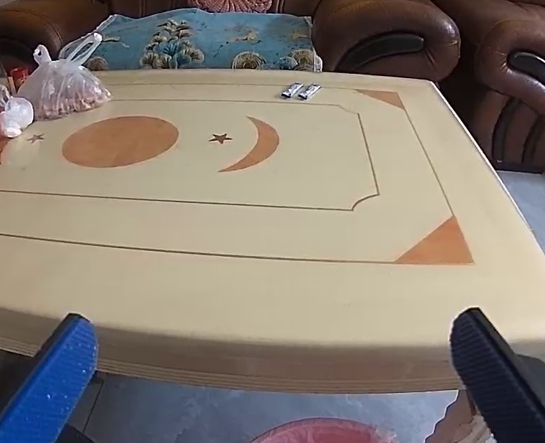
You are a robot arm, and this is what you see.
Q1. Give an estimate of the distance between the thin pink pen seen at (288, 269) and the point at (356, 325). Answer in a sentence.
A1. I can't see the thin pink pen here.

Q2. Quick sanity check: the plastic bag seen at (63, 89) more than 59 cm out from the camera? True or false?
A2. True.

